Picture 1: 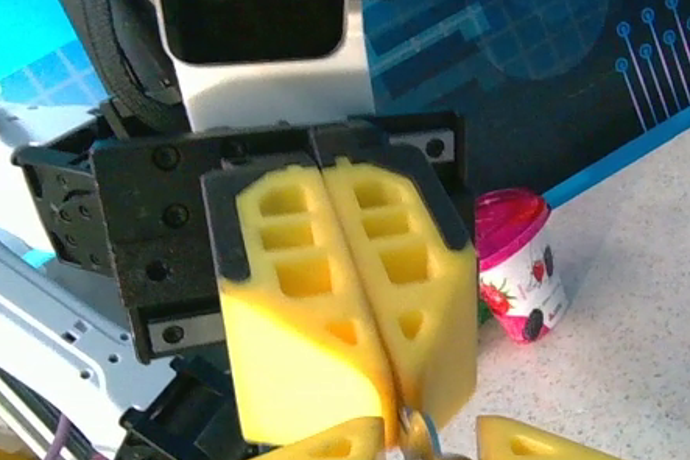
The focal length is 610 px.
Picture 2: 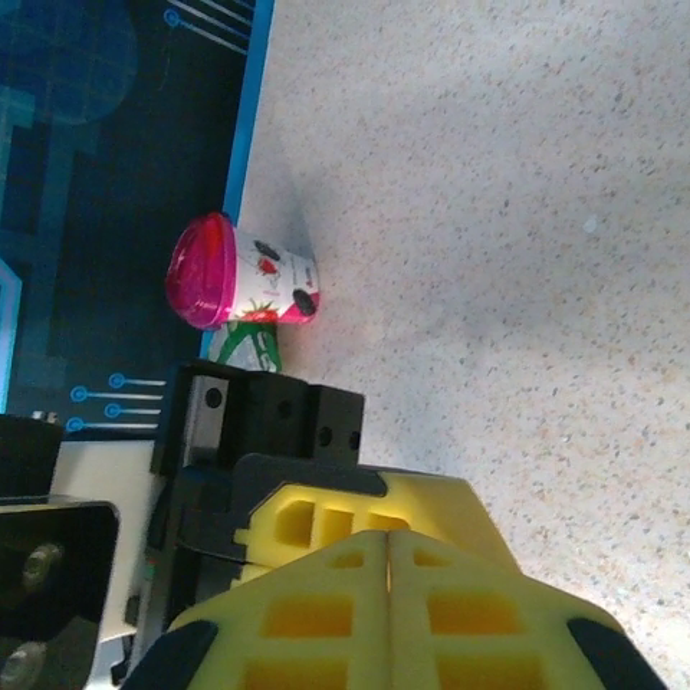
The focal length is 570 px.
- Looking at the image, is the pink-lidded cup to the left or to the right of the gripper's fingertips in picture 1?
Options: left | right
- right
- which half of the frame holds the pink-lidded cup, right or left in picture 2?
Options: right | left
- left
